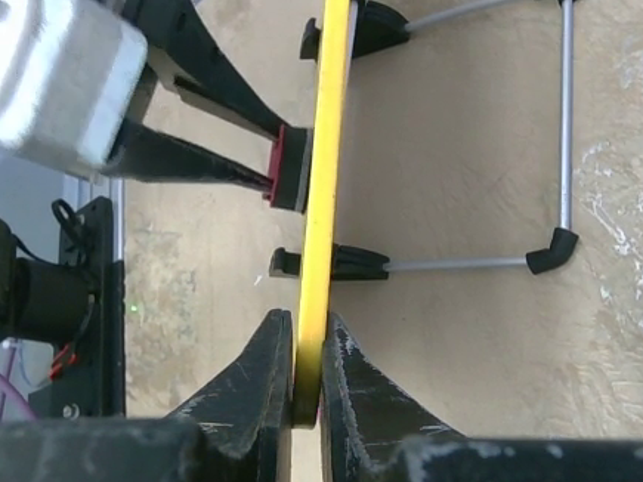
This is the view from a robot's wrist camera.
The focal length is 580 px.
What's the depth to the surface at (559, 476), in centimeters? About 3.2 cm from the camera.
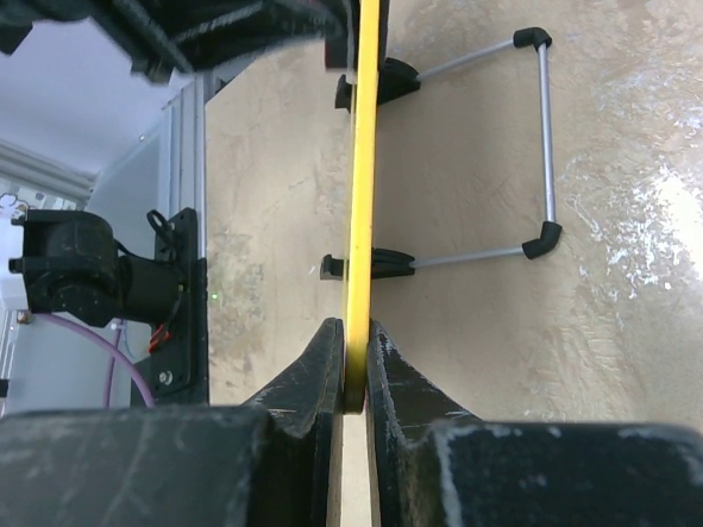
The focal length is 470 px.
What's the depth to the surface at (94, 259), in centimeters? About 39.1 cm from the camera.
